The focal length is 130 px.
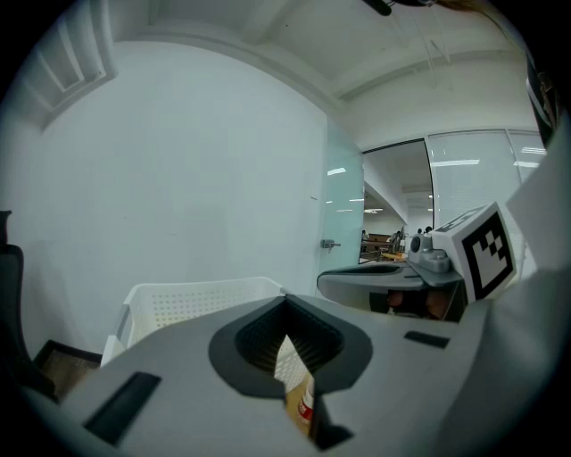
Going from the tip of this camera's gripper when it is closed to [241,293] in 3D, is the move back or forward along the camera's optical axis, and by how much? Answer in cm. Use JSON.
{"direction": "forward", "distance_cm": 25.6}

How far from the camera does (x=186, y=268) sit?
2.159 feet

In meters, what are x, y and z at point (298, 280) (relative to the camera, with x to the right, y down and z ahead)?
(0.117, 0.478, 1.195)

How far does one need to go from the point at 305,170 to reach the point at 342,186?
556 mm

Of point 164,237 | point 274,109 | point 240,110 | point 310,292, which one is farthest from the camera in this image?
point 310,292

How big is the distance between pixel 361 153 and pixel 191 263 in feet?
7.931

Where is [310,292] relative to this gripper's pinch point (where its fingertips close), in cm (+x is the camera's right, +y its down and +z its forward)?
(24.3, 60.2, 119.6)

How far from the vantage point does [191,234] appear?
0.672 metres

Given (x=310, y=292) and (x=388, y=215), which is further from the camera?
(x=388, y=215)

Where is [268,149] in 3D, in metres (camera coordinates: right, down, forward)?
(-0.126, -0.602, 0.924)

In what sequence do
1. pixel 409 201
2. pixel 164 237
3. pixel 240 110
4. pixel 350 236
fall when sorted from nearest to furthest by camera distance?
pixel 164 237
pixel 240 110
pixel 350 236
pixel 409 201

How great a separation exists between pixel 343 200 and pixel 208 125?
4.741 ft

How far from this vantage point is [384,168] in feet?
8.830

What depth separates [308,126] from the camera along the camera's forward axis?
115.0 centimetres

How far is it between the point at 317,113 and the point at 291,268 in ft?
5.487

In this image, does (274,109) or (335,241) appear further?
(335,241)

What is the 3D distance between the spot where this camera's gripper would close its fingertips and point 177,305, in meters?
0.337

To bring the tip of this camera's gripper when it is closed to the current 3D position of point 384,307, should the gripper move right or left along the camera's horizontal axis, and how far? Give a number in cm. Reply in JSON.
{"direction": "right", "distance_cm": 7.4}

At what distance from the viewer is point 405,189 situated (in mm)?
3439

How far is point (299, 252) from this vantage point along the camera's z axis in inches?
46.22

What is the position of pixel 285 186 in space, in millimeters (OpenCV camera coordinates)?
(2, -336, 1043)

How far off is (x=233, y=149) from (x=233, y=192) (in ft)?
0.950

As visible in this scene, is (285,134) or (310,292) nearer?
(285,134)

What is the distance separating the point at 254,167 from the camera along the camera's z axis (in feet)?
2.870

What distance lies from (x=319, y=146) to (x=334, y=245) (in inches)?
40.72

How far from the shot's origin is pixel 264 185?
93.0 centimetres

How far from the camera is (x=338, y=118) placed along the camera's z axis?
1.929m
